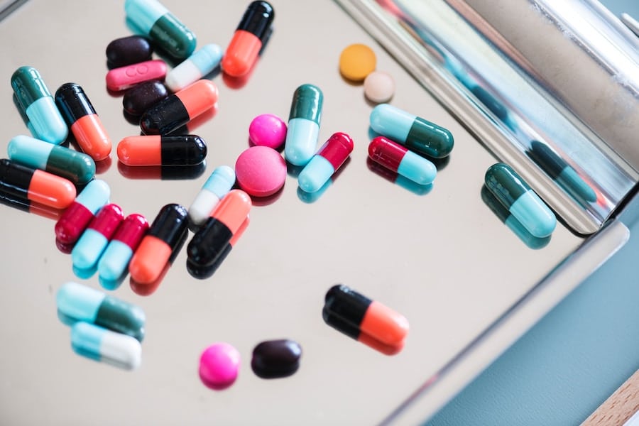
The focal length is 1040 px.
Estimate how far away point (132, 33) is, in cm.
24.4
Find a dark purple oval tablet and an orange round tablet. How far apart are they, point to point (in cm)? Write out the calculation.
Dark purple oval tablet: pixel (276, 358), depth: about 20.8 cm
Orange round tablet: pixel (357, 62), depth: about 23.9 cm
Gap in the image plane: about 6.6 cm
Depth gap = 23.9 - 20.8 = 3.1 cm
Straight-line distance = sqrt(gap in the image plane^2 + depth gap^2) = sqrt(6.6^2 + 3.1^2) = 7.3 cm
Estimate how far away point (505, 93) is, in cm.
23.7
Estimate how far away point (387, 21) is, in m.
0.25
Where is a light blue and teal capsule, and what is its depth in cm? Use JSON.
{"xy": [100, 309], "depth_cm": 20.9}
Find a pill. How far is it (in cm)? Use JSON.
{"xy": [162, 150], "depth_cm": 22.4}
